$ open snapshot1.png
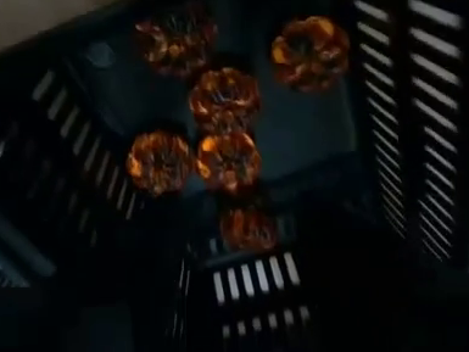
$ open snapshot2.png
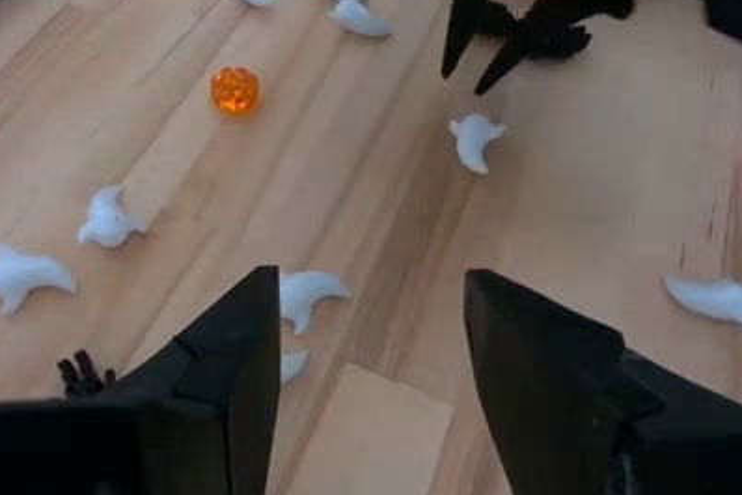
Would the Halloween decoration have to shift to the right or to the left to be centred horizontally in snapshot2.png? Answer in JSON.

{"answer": "right"}

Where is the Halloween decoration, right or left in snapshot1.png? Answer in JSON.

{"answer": "right"}

